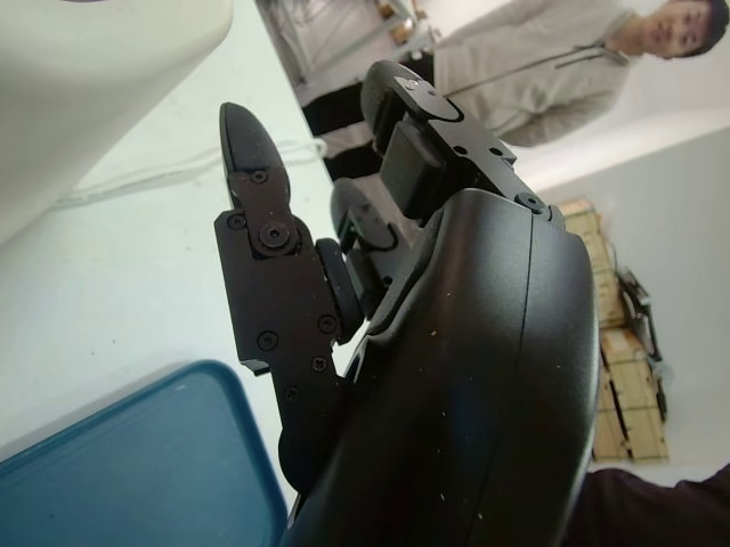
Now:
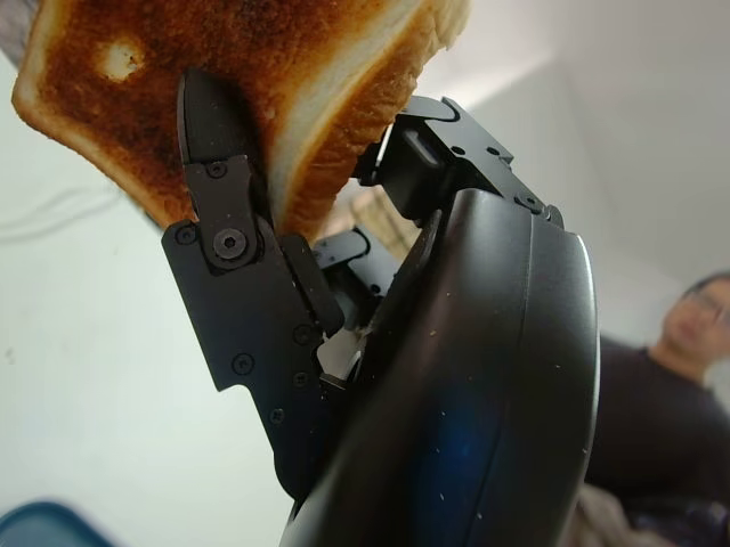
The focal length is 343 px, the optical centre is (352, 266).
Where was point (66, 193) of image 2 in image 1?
[285, 143]
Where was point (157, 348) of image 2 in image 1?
hidden
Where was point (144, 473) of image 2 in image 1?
hidden
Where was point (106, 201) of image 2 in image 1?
[309, 158]
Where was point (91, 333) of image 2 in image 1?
hidden
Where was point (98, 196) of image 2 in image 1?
[304, 153]
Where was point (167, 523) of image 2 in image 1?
hidden
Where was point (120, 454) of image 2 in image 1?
hidden
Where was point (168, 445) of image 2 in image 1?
hidden
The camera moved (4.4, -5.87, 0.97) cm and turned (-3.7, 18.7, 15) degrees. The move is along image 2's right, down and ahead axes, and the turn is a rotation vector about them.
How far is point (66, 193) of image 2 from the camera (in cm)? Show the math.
In image 1: (285, 143)
Lens distortion: small
Without the rotation = (285, 143) rotated by (3.7, -18.7, -15) degrees = (113, 139)
Parallax in y = 139 - 193 = -54 px
Pixels from centre = 139 - 266 = -127 px
Depth = (focal length * move down - pixels from centre * move ahead) / parallax = (343 * (-5.87) - (-127) * 0.97) / (-54) = (-2013.41 - (-123.19)) / (-54) = -1890.22 / (-54) = 35.0 cm
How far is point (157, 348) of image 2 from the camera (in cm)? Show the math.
In image 1: hidden, so can't triangulate
Estimated depth ~ 34.5 cm
